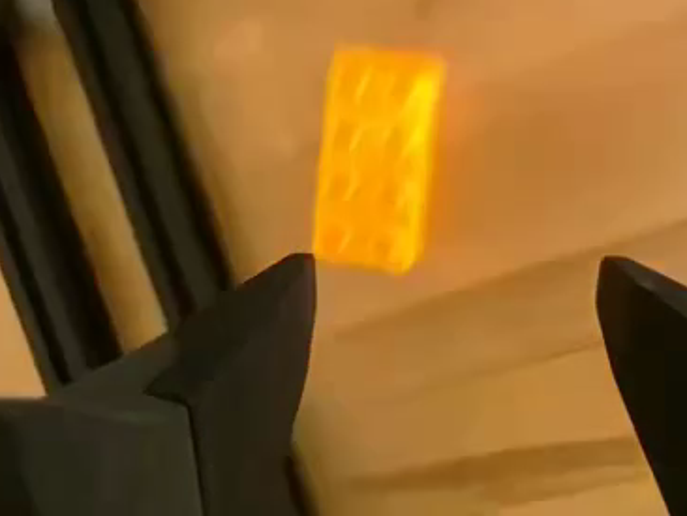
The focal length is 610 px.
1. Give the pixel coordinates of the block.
column 378, row 158
